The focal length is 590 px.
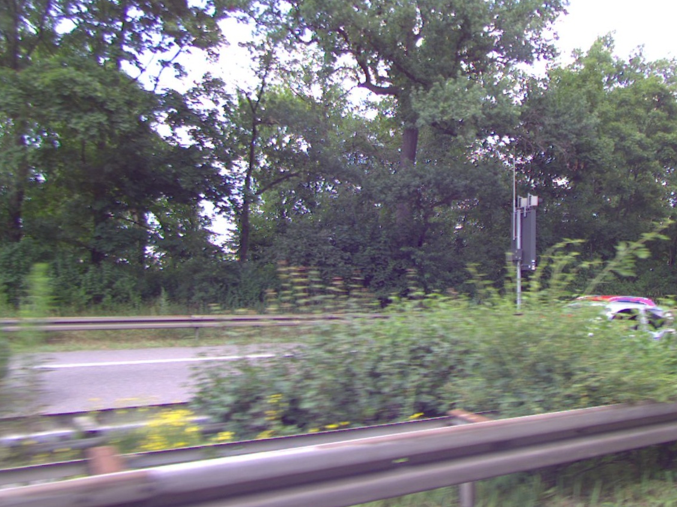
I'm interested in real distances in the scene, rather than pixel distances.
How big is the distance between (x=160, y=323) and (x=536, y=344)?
1351cm

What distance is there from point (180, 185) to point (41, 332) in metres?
16.2

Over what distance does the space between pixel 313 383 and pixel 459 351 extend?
4.07ft

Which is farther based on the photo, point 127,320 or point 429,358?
point 127,320

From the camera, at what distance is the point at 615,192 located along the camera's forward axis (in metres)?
31.5

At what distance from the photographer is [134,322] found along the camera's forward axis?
15.7 meters

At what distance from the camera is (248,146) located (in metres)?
22.2

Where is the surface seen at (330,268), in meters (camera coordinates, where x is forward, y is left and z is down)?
(21.98, 0.30, 0.53)

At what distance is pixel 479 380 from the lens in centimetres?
391

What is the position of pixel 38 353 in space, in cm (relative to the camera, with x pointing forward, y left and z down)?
(336, 167, 54)

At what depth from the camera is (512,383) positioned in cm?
387

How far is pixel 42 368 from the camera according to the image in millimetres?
3351

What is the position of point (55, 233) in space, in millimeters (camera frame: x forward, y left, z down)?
(18595, 8635, -576)

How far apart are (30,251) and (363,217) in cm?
1173

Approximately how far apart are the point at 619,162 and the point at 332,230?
15.4 m

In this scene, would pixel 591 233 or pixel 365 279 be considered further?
pixel 591 233

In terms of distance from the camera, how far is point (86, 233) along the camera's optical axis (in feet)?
67.8

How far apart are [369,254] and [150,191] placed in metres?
8.29

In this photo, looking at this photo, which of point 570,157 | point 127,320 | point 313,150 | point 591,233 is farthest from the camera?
point 591,233

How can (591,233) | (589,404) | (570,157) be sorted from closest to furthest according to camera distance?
1. (589,404)
2. (570,157)
3. (591,233)

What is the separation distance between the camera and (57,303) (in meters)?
18.4

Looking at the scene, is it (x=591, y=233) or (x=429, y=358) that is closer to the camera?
(x=429, y=358)

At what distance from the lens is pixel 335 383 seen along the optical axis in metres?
4.36
